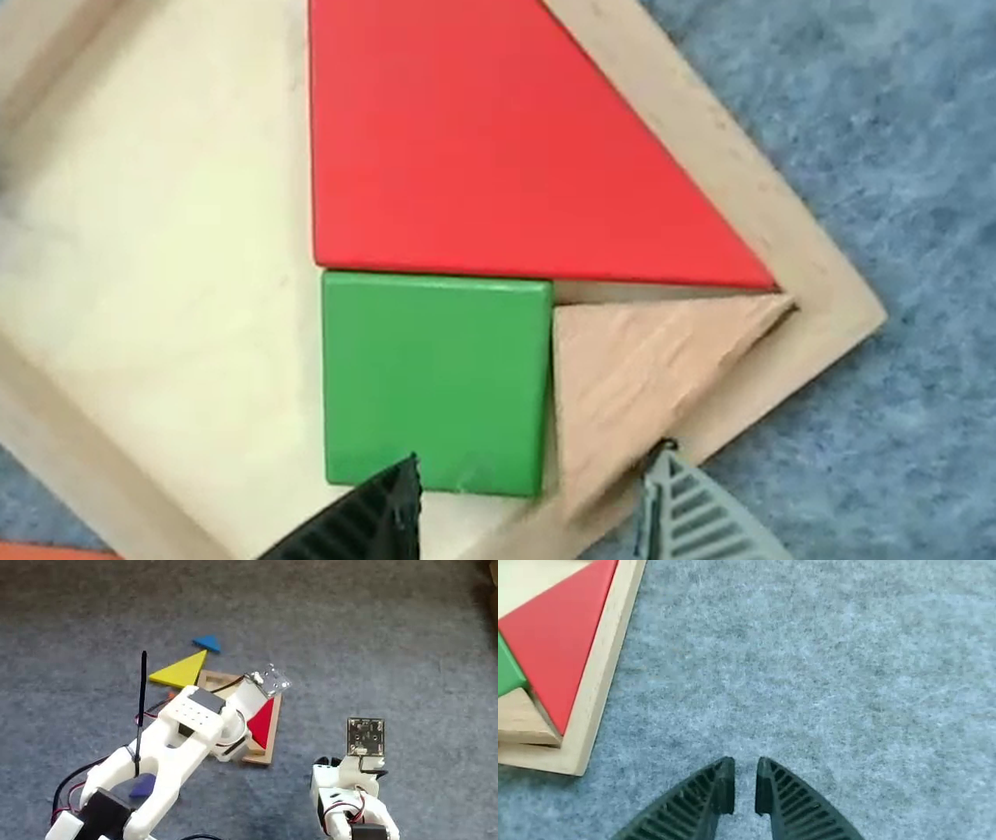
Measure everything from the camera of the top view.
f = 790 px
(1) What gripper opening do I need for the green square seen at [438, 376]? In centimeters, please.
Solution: My estimate is 3.6 cm.
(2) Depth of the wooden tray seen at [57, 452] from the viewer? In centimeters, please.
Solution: 13.7 cm, roughly.
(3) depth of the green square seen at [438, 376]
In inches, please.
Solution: Around 4.9 in.
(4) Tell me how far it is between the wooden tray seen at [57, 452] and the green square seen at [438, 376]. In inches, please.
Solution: My estimate is 2.7 in.
